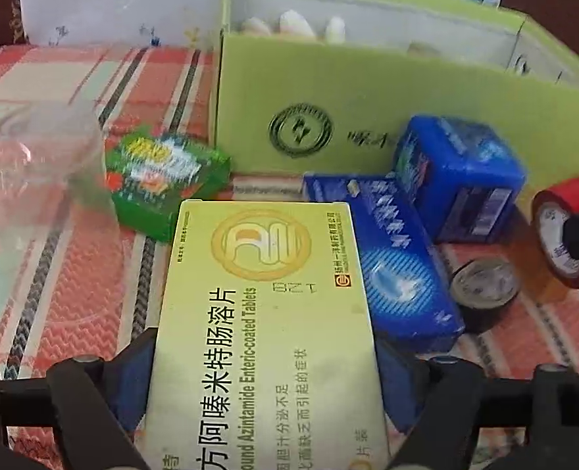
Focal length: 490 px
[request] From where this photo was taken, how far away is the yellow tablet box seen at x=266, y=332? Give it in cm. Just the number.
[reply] 13.4
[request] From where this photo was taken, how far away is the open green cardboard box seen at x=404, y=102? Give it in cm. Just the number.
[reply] 26.2
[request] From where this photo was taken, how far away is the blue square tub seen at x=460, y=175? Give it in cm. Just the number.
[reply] 23.5
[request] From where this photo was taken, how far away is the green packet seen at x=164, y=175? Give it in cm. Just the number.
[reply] 24.8
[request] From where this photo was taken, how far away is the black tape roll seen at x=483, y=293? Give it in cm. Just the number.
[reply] 21.9
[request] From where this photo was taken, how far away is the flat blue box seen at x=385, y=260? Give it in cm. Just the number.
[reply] 22.4
